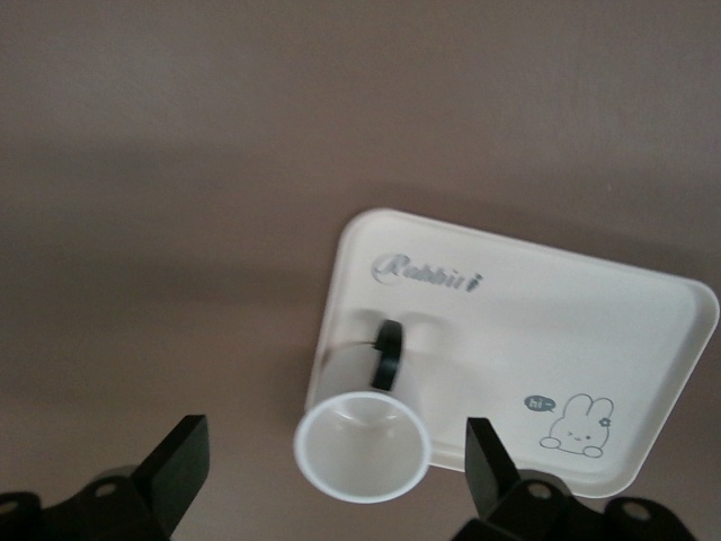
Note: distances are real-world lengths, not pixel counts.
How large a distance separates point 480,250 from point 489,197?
0.04 m

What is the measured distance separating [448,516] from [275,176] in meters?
0.36

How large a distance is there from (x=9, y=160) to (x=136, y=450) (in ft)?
0.92

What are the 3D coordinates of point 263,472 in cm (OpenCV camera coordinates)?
(-9.9, 19.3, 42.4)

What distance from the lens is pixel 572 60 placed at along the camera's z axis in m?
0.30

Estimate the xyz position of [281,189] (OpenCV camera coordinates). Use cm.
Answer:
(-6.4, -6.6, 33.9)

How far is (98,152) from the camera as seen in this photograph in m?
0.34

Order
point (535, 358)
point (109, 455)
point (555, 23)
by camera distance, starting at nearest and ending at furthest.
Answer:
1. point (555, 23)
2. point (535, 358)
3. point (109, 455)

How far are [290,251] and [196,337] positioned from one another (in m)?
0.12

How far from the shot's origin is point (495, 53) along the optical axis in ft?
0.99

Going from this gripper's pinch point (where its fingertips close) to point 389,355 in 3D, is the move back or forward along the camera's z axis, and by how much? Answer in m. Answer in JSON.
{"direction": "forward", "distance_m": 0.136}

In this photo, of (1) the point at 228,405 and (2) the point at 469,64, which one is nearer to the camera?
(2) the point at 469,64

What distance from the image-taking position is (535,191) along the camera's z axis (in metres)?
0.33

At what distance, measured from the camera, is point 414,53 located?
0.30 metres

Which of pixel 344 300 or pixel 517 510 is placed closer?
pixel 517 510

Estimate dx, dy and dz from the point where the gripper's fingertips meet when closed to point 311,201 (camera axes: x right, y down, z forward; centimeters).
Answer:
(-3.1, -12.0, 17.6)

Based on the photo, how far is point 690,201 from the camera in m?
0.33

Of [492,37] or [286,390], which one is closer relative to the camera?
[492,37]

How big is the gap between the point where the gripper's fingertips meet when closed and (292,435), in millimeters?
266

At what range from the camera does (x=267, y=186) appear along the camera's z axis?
0.34m

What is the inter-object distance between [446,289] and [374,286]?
0.191 ft

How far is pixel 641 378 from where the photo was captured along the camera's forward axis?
0.37 metres

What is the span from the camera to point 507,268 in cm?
34.6

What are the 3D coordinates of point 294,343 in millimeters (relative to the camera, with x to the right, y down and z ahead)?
(-60, 59, 379)

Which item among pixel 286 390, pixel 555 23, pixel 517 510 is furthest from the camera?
pixel 286 390

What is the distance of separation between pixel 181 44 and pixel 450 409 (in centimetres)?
36.1

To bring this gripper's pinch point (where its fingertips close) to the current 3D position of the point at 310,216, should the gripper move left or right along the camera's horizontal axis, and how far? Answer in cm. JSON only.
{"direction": "left", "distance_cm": 3.2}
